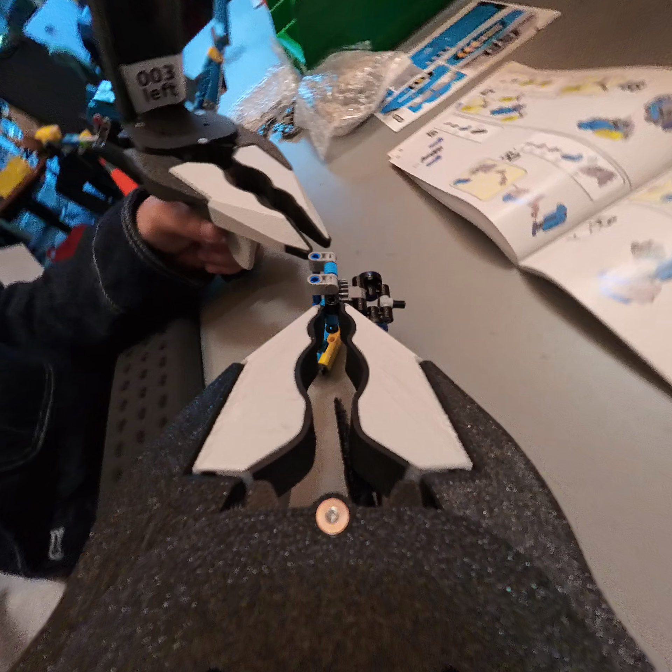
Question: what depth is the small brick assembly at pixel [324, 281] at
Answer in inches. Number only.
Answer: 5.6

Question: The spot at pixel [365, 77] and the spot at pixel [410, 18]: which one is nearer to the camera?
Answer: spot at pixel [365, 77]

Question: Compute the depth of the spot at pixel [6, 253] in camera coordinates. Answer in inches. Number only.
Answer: 70.7

